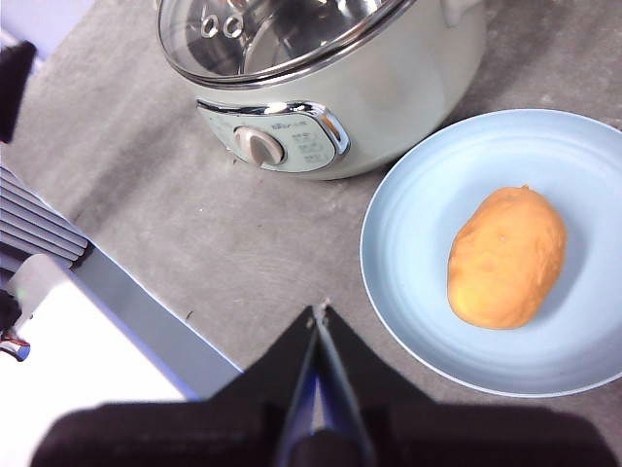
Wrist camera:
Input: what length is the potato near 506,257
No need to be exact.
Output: ~3 inches
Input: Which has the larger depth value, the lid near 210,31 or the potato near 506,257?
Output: The lid
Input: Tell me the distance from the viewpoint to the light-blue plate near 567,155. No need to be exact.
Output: ~12 inches
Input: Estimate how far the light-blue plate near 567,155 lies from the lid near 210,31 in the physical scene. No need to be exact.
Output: ~12 inches
